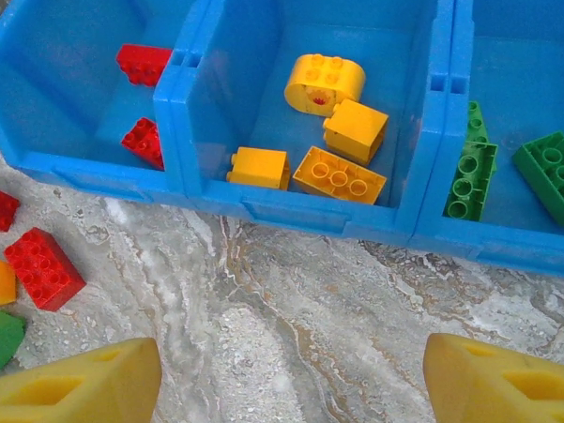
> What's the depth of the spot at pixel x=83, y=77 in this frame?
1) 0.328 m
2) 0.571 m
1
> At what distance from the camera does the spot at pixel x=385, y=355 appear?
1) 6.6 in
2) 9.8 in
2
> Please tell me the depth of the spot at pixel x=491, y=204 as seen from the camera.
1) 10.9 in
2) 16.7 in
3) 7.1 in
1
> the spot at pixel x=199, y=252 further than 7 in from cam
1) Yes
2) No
1
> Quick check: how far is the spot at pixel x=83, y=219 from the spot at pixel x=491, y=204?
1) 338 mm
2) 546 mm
1
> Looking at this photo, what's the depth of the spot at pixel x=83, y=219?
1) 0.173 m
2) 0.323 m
2
